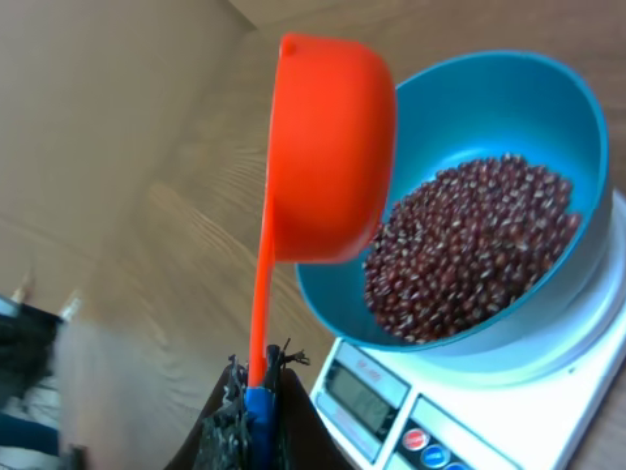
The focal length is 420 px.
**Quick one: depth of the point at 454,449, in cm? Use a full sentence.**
The camera is separated from the point at 454,449 by 23.5 cm.

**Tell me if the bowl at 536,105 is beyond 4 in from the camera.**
yes

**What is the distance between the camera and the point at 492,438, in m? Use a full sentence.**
The point at 492,438 sits 0.224 m from the camera.

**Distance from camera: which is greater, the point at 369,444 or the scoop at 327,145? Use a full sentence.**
Out of the point at 369,444 and the scoop at 327,145, the one further from the camera is the point at 369,444.

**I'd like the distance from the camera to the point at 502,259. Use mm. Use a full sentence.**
The point at 502,259 is at a depth of 227 mm.

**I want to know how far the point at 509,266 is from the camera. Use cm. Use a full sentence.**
From the viewpoint of this photo, the point at 509,266 is 22.4 cm away.

